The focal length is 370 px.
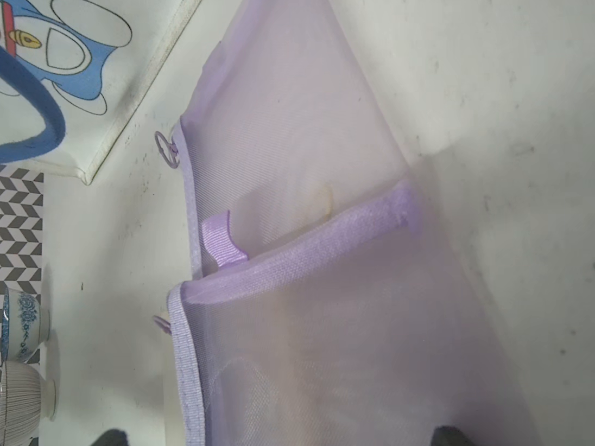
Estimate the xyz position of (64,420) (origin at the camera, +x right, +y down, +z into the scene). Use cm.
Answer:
(-29.5, 23.4, 42.0)

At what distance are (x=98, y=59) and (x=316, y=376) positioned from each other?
0.866 ft

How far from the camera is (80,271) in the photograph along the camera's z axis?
0.408 m

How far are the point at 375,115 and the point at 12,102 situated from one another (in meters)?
0.301

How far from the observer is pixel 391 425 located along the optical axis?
10.5 centimetres

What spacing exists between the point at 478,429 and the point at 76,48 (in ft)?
0.999

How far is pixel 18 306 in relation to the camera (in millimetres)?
495

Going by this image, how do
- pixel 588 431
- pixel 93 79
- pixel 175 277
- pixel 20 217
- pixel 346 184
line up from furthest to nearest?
1. pixel 20 217
2. pixel 93 79
3. pixel 175 277
4. pixel 346 184
5. pixel 588 431

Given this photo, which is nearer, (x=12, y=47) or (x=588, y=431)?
(x=588, y=431)

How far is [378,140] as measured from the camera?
0.391ft

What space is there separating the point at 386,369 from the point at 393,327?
0.012 m

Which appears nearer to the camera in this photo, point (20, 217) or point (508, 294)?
point (508, 294)

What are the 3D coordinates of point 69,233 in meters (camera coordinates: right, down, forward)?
(-0.311, 0.014, 0.463)

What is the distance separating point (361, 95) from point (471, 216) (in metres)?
0.053

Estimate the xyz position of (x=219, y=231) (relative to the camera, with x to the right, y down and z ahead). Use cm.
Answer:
(-3.7, 0.4, 16.9)

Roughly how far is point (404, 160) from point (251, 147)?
0.078m

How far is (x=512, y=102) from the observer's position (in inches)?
3.64

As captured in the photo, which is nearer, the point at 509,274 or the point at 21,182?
the point at 509,274

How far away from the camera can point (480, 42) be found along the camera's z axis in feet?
0.325

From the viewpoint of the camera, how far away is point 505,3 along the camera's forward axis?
0.314ft

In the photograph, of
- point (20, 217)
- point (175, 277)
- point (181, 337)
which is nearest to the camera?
point (181, 337)

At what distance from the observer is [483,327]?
0.091m

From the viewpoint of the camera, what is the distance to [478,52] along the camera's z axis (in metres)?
0.100
